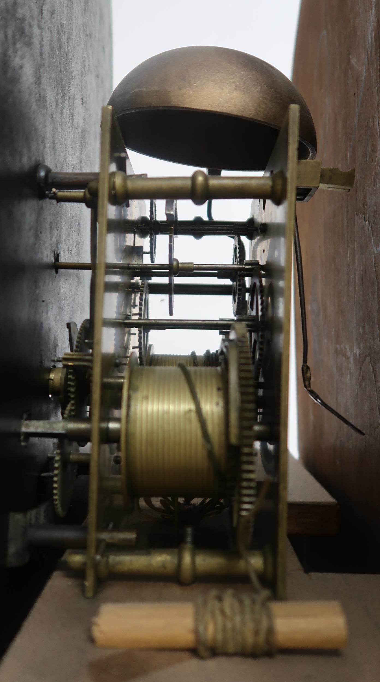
What width must the gripper clear to close on the wooden dowel rod near <183, 624> (cm)? 1.3 cm or so.
I want to know how far the brass cable drum near <172, 431> is from the camera. [cm] Somewhere near 26.5 cm.
Give your best guess for how wide the brass cable drum near <172, 431> is. [cm] It's about 3.8 cm across.
